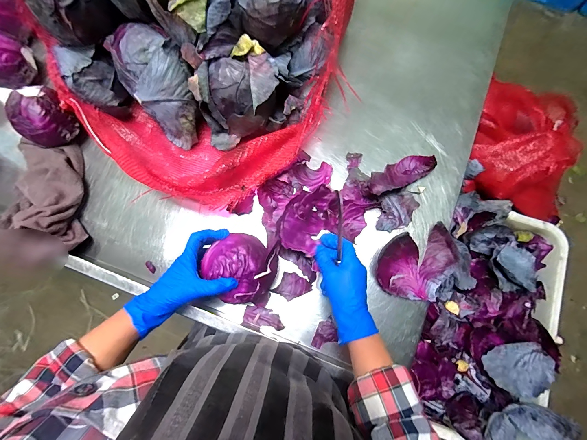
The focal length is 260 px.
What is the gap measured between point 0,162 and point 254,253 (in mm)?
592

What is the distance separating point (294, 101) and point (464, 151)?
1.169 feet

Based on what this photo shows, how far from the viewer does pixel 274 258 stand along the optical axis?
417 mm

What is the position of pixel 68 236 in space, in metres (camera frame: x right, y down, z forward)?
(-0.430, 0.031, 0.494)

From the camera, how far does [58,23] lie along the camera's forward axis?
15.92 inches

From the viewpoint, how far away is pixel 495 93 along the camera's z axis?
93.1 cm

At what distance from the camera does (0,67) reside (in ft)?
1.65

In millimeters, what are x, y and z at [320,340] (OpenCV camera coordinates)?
(48, 215, 461)

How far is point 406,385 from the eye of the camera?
32.6cm

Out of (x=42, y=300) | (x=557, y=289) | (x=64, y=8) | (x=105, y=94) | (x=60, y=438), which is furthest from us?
(x=42, y=300)

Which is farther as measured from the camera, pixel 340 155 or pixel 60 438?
pixel 340 155

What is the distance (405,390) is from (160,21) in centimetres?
61.8

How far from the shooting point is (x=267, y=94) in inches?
16.70

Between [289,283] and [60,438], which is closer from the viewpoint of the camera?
[60,438]

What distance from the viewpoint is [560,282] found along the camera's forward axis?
0.67 meters

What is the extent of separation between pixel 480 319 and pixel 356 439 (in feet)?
1.84

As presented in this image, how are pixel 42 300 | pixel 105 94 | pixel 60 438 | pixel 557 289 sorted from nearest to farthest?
pixel 60 438 < pixel 105 94 < pixel 557 289 < pixel 42 300

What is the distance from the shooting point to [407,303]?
18.74 inches

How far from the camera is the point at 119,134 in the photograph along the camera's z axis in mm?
511

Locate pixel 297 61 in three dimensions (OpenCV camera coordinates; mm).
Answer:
(8, -290, 472)

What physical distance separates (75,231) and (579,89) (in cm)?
194.5

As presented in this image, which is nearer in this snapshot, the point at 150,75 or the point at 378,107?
the point at 150,75

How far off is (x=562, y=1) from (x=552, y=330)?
177.0cm
